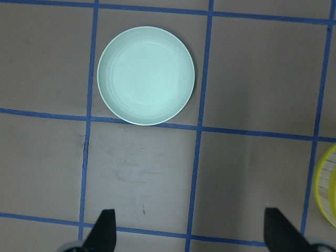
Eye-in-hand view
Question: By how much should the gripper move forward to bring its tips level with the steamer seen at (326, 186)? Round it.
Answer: ~30 cm

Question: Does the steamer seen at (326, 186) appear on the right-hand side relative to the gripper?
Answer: Yes

